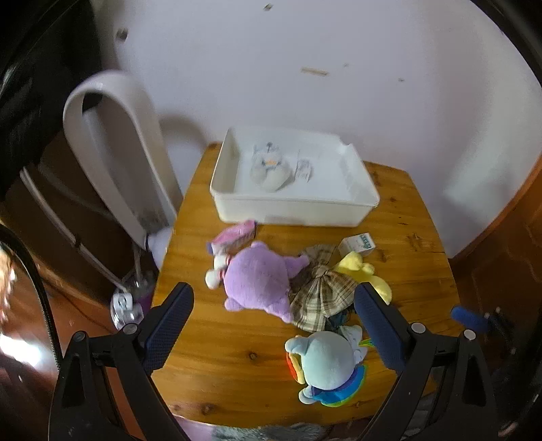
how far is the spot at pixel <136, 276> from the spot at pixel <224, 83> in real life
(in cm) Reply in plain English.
distance from the spot at pixel <224, 83> to the spot at pixel <136, 276> is roughly 76.2 centimeters
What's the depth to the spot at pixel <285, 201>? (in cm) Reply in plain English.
The depth of the spot at pixel <285, 201> is 32.8 centimeters.
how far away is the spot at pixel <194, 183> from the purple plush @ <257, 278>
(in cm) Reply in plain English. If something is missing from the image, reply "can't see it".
As the crow flies, the purple plush @ <257, 278> to the spot at pixel <194, 183> is 28.9 centimeters.
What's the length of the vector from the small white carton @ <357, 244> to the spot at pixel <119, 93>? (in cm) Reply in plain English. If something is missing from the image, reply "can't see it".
The estimated distance from the spot at pixel <119, 93> to the small white carton @ <357, 244> is 48.9 centimeters.
